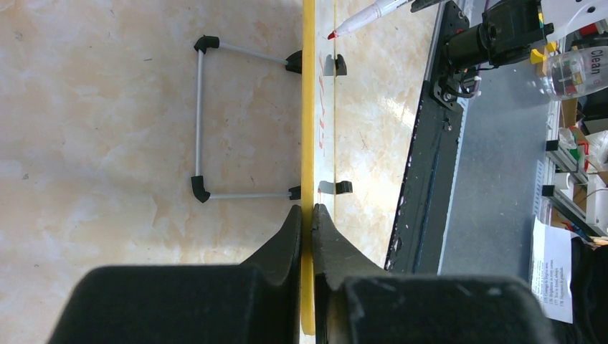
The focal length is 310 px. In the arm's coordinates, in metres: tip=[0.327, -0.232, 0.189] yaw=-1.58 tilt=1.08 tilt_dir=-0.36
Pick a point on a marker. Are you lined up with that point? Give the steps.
Marker: pixel (376, 13)
Spot straight below the gripper: (209, 208)
Error right in the image ≈ 0.045 m
Error up in the image ≈ 0.115 m
Image right, in the arm's axes = (cos(yaw), sin(yaw)) = (cos(-1.58), sin(-1.58)) = (-0.009, -1.000)
Image up, in the arm's axes = (-sin(yaw), cos(yaw)) = (1.000, -0.009)
Move = error right · image right + error up · image up = 0.045 · (-0.009, -1.000) + 0.115 · (1.000, -0.009) = (0.115, -0.046) m
Target = tip + move = (0.327, -0.232) + (0.115, -0.046) = (0.442, -0.278) m
Length of the move = √(0.115² + (-0.046)²) = 0.124 m
Lined up (within 0.02 m)? 0.124 ≥ 0.02, so no
